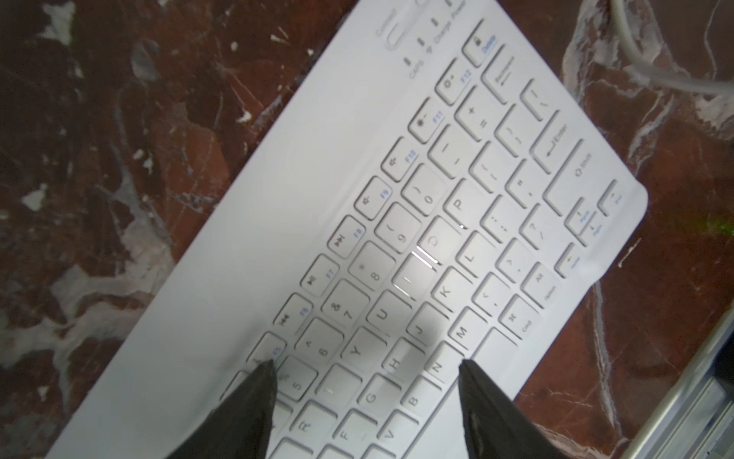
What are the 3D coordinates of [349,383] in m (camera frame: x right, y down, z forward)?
(-0.006, 0.058, 0.103)

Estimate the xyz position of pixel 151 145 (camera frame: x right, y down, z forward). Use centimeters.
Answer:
(-7.0, -2.5, 8.4)

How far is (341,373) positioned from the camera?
102 mm

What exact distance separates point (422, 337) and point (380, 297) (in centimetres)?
2.5

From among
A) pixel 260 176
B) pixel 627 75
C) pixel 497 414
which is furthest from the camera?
pixel 627 75

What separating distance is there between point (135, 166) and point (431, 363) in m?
0.13

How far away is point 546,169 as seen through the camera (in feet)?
0.36

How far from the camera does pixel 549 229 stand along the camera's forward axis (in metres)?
0.11

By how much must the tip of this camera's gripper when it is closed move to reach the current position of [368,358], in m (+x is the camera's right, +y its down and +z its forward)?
(0.001, -0.002, 0.008)

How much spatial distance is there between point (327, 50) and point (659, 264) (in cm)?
19.0

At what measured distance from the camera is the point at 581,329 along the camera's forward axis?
0.429 ft

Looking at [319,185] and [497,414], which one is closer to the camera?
[497,414]

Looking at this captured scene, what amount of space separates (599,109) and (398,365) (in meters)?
0.14

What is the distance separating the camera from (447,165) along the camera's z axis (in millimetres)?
99

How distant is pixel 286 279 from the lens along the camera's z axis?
93 millimetres

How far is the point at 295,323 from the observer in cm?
9.6

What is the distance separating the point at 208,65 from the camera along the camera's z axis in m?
0.08

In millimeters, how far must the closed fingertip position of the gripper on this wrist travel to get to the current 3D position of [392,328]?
19

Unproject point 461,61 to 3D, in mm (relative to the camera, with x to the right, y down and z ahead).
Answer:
(35, -58, 95)

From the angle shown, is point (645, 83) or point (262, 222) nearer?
point (262, 222)

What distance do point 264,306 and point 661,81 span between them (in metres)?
0.20

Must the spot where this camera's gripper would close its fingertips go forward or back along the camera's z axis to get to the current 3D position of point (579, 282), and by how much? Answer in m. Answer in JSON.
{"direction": "forward", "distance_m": 0.026}

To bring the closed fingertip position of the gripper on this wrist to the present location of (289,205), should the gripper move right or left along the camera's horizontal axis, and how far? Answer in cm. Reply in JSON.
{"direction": "left", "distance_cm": 2.7}

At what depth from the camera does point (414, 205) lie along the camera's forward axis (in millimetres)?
99

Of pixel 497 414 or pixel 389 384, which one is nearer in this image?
pixel 497 414

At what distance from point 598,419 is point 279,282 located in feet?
0.61

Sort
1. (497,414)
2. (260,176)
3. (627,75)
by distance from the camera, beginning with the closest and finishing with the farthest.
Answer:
(497,414) → (260,176) → (627,75)
